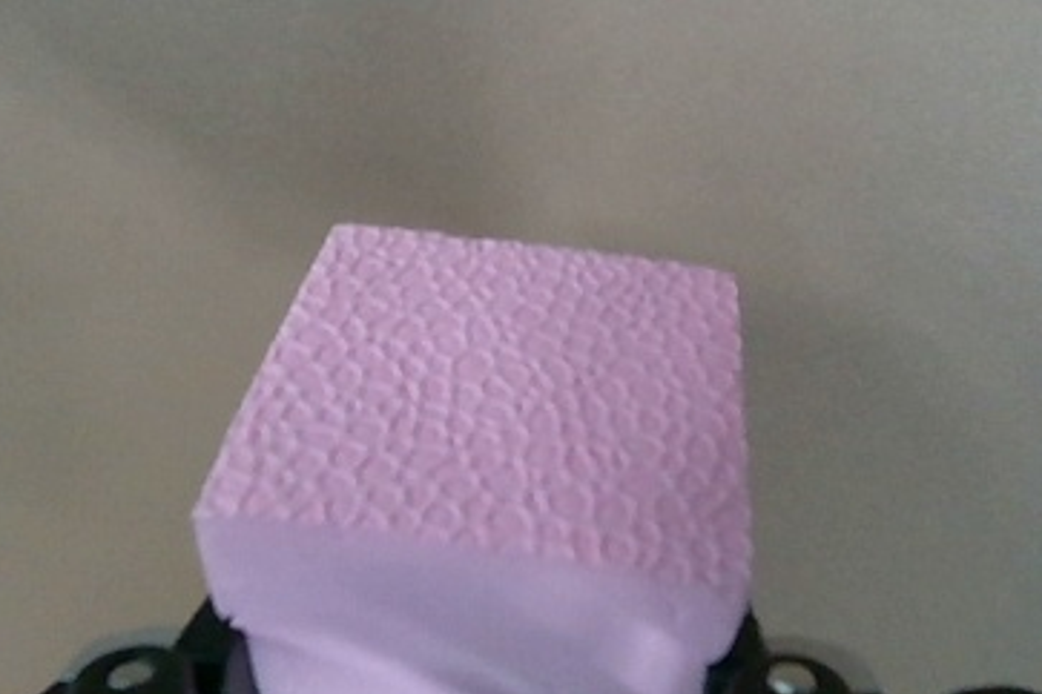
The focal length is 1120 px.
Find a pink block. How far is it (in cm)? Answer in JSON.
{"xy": [472, 517], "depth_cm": 11.8}
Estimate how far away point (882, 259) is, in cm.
26.6
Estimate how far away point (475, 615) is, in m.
0.12
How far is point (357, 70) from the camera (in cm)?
27.3
